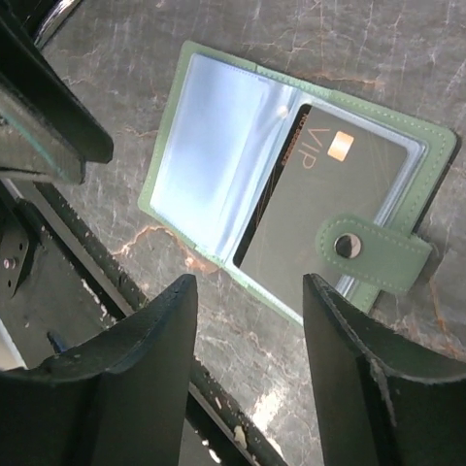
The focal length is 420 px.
As seen in the picture, which way should the gripper move horizontally to make room between itself and the grey credit card?
[A] left
[B] right

A

To reach the card holder located at column 236, row 102, does the grey credit card need to go left or right, judging by the image?
[A] right
[B] left

B

